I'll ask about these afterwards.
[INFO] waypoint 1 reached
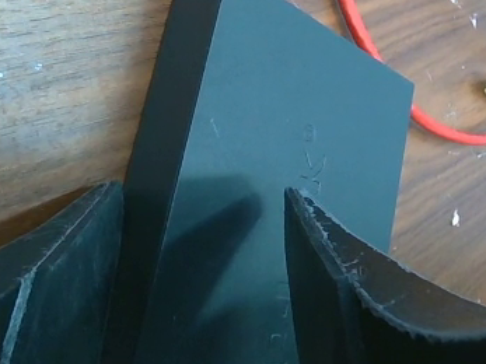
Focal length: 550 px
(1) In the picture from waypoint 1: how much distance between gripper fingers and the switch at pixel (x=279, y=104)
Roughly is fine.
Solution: about 4 cm
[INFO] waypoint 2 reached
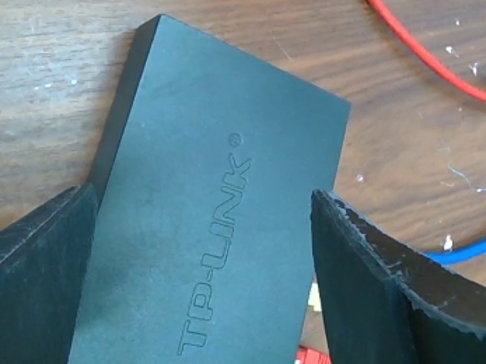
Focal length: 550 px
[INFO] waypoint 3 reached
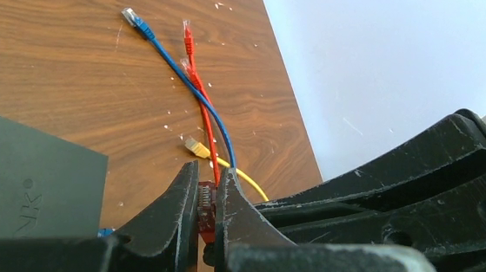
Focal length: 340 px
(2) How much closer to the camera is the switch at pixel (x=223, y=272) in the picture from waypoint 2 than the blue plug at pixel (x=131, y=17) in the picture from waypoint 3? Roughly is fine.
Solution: 16 cm
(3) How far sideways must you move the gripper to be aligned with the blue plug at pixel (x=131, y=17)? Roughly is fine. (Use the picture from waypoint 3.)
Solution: 10 cm left
